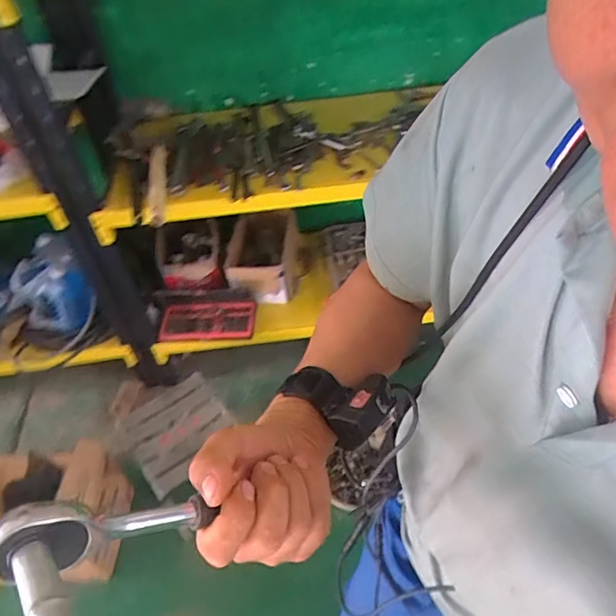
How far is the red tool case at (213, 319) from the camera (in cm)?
170.2
